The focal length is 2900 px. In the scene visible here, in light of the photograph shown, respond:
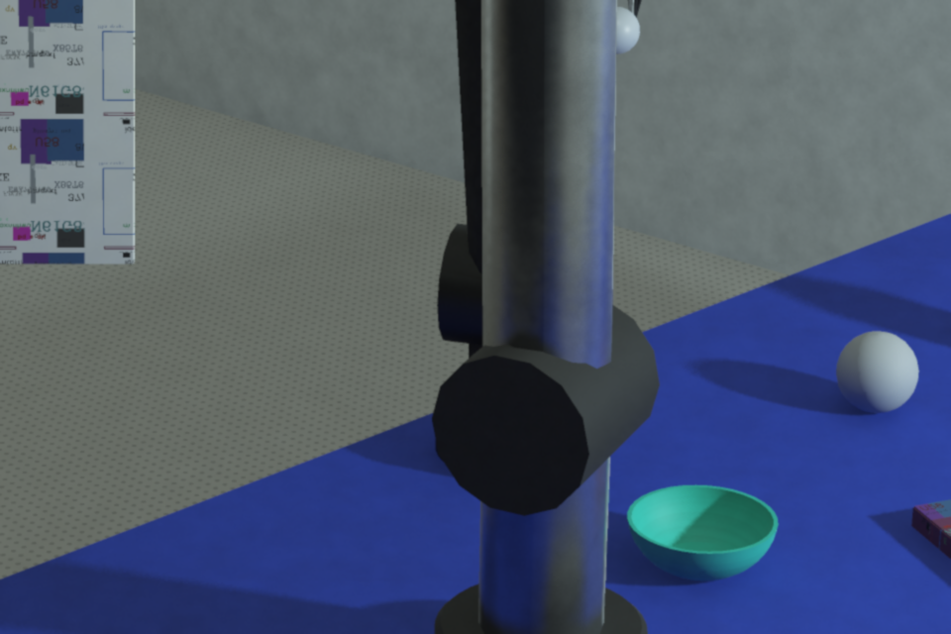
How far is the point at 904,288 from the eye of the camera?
2.544m

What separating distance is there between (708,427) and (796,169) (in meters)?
2.586

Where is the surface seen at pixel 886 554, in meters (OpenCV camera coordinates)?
(0.295, 0.170, 2.080)

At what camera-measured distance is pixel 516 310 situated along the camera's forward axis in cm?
178.3

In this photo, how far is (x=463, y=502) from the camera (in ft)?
7.037

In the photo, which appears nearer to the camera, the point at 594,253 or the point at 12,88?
the point at 594,253

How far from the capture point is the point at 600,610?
1.888 metres

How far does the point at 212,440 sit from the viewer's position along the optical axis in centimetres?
425.7

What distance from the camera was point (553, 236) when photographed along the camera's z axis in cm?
176.0

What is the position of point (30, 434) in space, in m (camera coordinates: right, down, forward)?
(-0.655, 0.173, 4.266)

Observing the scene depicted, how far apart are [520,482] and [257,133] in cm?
375.5

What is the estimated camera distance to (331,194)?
5209 mm

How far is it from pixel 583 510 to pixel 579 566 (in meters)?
0.039

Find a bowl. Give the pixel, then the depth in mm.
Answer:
[701,530], 2089 mm

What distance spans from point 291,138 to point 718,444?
130.42 inches

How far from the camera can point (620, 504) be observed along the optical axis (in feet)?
7.041

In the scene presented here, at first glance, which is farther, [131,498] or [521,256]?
[131,498]

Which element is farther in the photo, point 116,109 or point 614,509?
point 614,509
